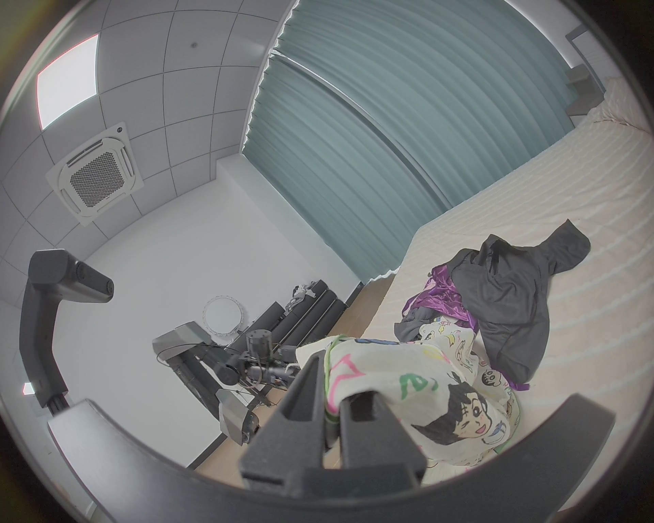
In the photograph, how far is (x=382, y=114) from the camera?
1196 millimetres

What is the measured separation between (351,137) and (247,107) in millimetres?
1604

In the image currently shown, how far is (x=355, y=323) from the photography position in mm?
1884

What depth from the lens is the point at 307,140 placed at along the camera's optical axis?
176.3 centimetres

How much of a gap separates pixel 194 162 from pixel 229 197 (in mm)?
758

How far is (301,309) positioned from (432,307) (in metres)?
1.773

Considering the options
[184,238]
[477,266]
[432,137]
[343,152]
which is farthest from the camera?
[184,238]

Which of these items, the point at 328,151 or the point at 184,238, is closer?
the point at 328,151

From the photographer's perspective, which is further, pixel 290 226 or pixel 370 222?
pixel 290 226

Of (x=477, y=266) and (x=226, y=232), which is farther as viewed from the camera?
(x=226, y=232)

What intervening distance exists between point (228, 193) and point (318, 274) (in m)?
1.939

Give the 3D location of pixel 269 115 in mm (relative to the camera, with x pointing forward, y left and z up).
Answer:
(1783, 715, 1843)

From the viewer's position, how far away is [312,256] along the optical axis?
2419 mm

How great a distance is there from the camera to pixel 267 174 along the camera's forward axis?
8.031 feet

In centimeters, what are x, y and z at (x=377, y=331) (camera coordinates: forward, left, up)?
(71.5, -22.3, -30.5)

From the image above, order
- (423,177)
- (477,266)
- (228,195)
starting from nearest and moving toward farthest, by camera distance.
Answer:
1. (477,266)
2. (423,177)
3. (228,195)

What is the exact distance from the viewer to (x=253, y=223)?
2526 mm

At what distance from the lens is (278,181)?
7.924 ft

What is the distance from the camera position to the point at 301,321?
2.023m

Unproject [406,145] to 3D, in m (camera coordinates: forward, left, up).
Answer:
(1.253, -0.683, 0.986)

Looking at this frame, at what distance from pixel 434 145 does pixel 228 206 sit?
272.0 centimetres

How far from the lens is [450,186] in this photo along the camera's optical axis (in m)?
1.243

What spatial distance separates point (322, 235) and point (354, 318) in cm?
125.4
